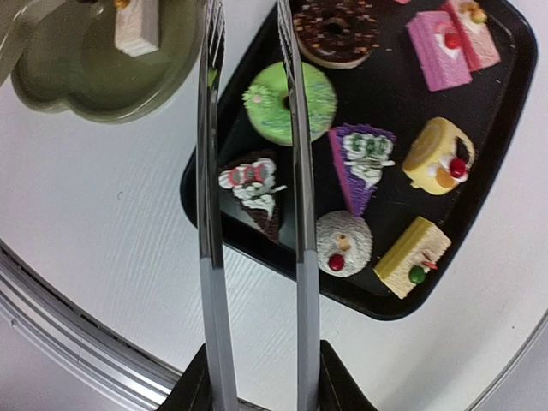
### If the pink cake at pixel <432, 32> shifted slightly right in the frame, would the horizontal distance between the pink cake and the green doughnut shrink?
no

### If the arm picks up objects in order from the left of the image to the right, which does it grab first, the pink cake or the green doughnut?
the green doughnut

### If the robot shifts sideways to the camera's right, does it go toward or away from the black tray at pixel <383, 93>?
toward

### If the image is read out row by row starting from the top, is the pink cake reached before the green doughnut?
yes

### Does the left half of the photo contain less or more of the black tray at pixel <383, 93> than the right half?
less

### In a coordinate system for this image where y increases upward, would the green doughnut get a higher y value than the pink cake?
no

